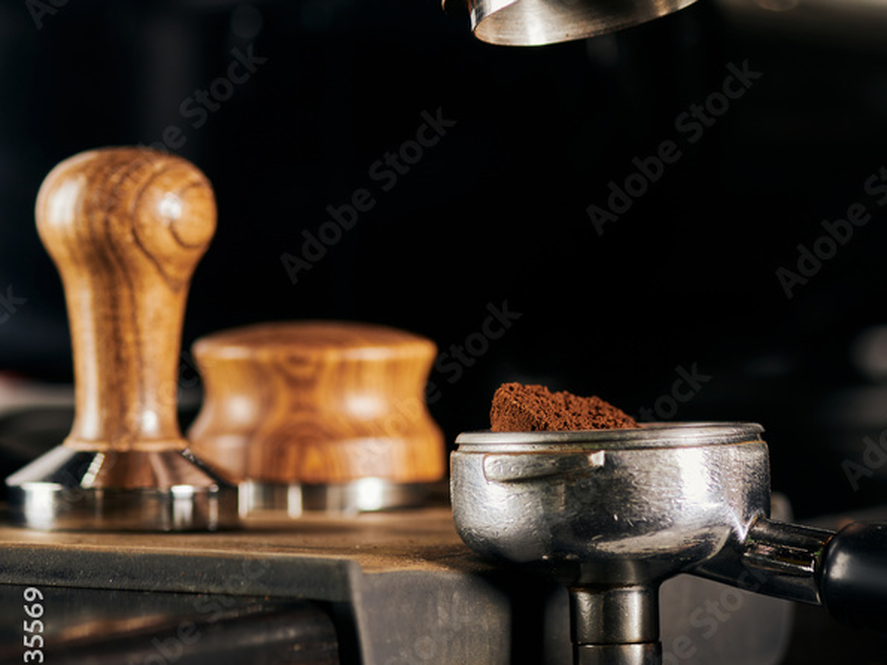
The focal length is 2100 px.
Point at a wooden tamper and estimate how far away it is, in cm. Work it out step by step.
Pixel: (318, 416)
Opposite edges: (204, 395), (443, 440)
Apparent size = sqrt((443 - 204)^2 + (440 - 395)^2) = 243 px
True size: about 6.2 cm
Depth = focal length * true size / apparent size = 2100 * 6.2 / 243 = 53.6 cm
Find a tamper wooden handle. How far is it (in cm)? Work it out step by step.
Pixel: (125, 285)
Opposite edges: (125, 148), (125, 449)
Apparent size = 449 - 148 = 301 px
True size: about 7.2 cm
Depth = focal length * true size / apparent size = 2100 * 7.2 / 301 = 50.2 cm
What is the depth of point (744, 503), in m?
0.403
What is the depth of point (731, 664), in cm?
44.3
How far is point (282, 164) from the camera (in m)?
0.672
